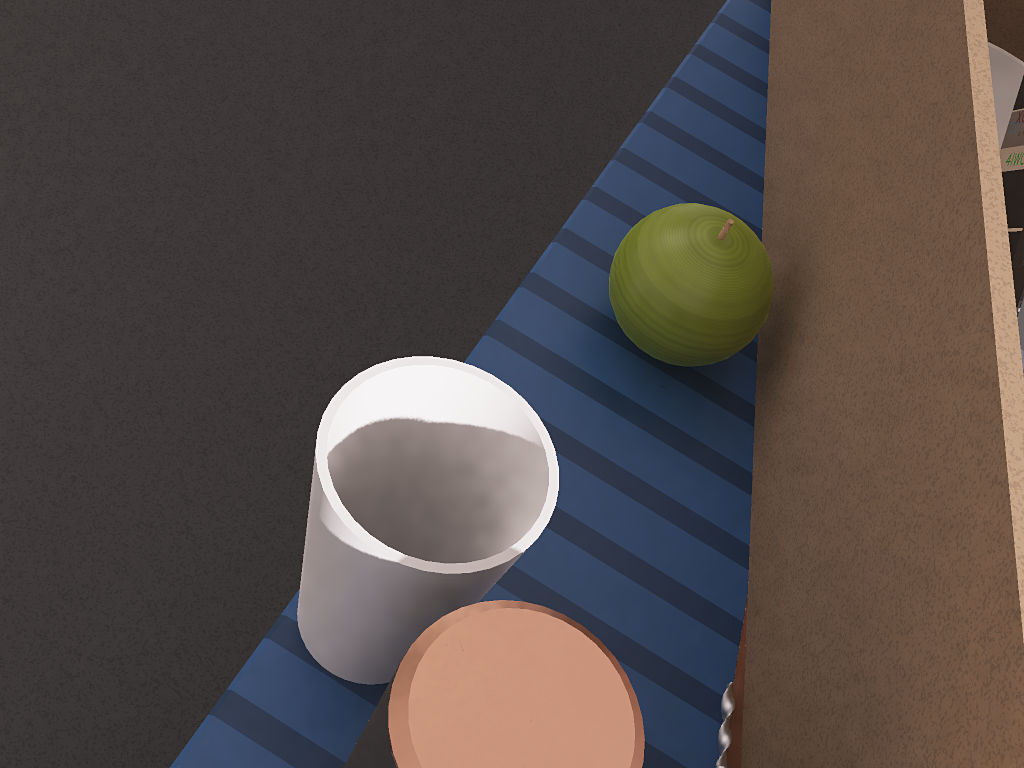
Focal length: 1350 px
Camera distance of the cup at pixel column 422, row 497 (centimetres)? A rough figure will do. Format: JSON
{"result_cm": 45}
Is the point at column 305, row 600 nearer than 82 cm to the camera or not? Format: JSON
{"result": true}
Check the photo: how much farther is the point at column 251, row 459 than the point at column 593, row 746 (centimetres)? A rough figure will do. Format: JSON
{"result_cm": 116}
Distance of the point at column 780, row 563 relative to the cup at pixel column 422, row 497 (centimetres)? A rough figure will do. Format: JSON
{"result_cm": 14}
What's the camera depth reading for the point at column 803, row 45 (centimetres)? A rough figure will do. Format: JSON
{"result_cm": 64}
So how far is the point at column 305, row 600 from the point at column 251, row 459 (centimetres)? A rough figure will do. Format: JSON
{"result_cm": 108}
